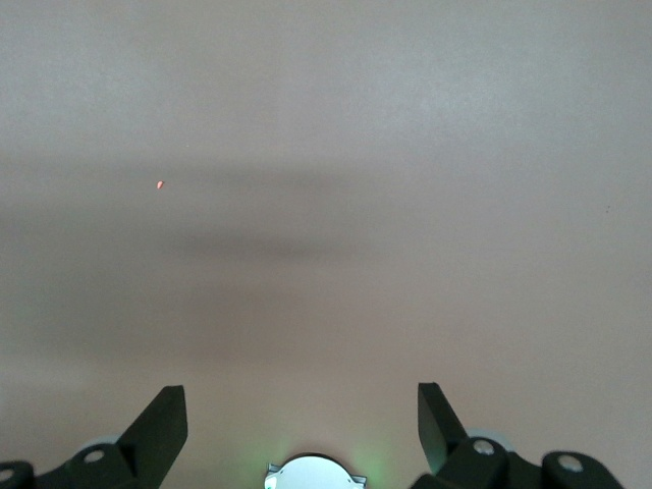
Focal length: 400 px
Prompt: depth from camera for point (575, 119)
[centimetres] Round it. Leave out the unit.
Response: 52

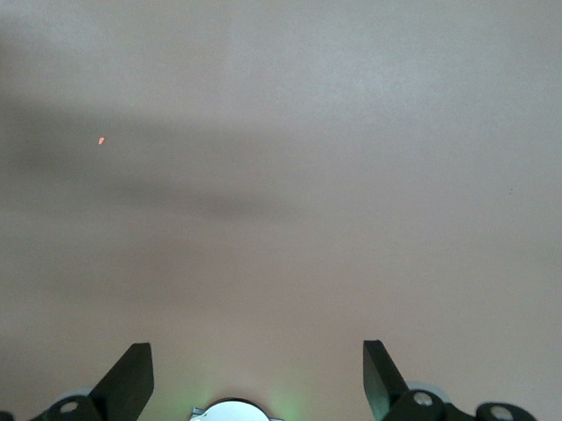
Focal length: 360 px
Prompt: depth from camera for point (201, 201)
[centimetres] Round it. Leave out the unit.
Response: 59

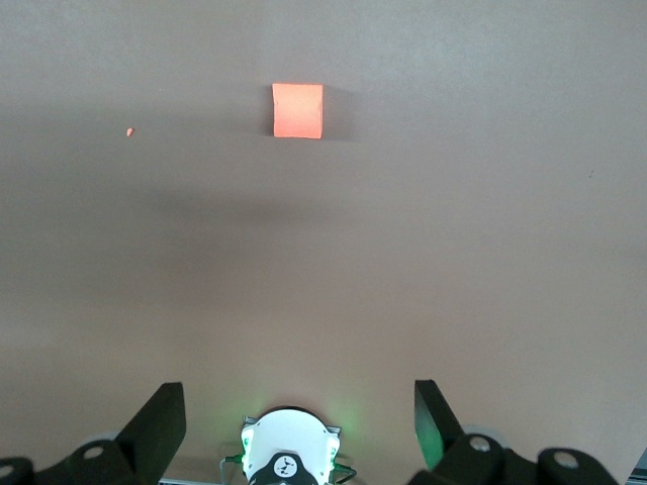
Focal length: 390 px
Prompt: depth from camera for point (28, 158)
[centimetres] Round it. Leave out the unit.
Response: 57

